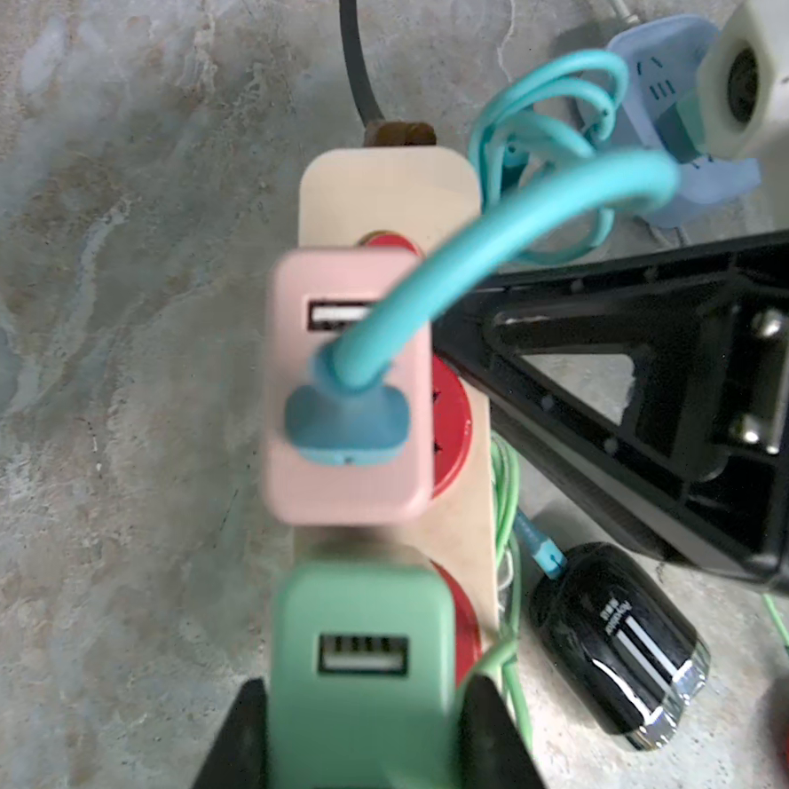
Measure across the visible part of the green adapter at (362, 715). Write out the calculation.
True size ≈ 2.6 cm
Edge pixels: (268, 715), (458, 715)
Size in pixels = 458 - 268 = 190 px
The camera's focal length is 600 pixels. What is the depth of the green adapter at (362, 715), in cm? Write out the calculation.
Depth = focal length · true size / size in pixels = 600 · 2.6 / 190 = 8.2 cm
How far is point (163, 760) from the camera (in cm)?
21.3
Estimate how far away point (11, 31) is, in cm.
25.8
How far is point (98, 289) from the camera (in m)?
0.24
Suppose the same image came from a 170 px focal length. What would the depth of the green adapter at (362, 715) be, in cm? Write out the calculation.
Depth = focal length · true size / size in pixels = 170 · 2.6 / 190 = 2.3 cm
